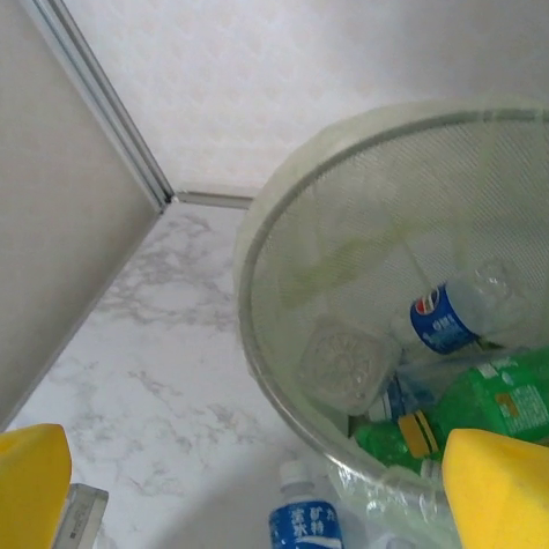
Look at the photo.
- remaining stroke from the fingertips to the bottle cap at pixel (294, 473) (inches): 9.7
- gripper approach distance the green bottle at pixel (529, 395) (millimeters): 174
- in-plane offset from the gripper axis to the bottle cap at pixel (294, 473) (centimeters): right 3.5 / down 28.2
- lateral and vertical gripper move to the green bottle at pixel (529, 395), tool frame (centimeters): right 18.3 / down 12.8
